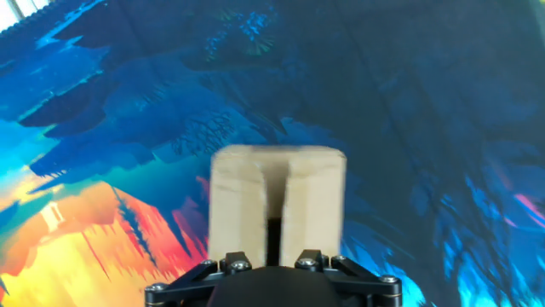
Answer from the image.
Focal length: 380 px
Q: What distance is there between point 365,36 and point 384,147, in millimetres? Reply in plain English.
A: The direct distance between point 365,36 and point 384,147 works out to 132 mm.
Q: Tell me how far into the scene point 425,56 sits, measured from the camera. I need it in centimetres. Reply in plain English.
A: Seen from the camera, point 425,56 lies at a depth of 45.5 cm.
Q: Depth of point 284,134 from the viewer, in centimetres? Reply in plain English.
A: Point 284,134 appears at a camera distance of 46.0 cm.
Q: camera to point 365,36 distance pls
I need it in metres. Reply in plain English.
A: From where the picture was taken, point 365,36 is about 0.452 m away.
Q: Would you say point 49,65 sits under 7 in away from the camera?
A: No
